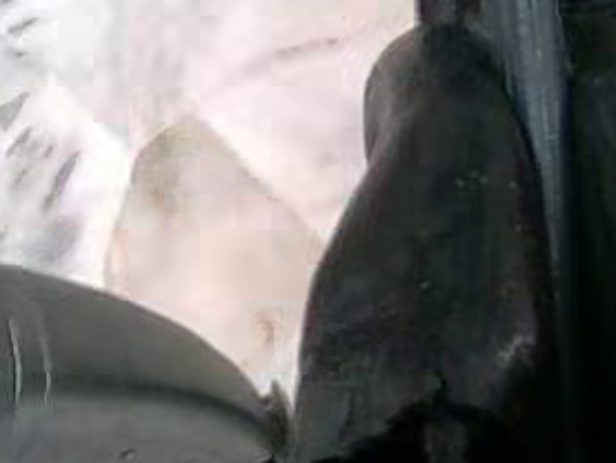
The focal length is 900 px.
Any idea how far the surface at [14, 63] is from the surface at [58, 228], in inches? ~10.9 in
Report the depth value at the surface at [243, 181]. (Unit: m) Roughly 0.956 m from the viewpoint.
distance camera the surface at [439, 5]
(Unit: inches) 4.3 in or so.
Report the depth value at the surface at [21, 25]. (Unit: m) Its depth is about 1.190 m.
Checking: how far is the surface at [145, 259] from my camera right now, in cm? Maybe 94.8 cm.
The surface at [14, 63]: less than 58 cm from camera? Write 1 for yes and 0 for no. 0
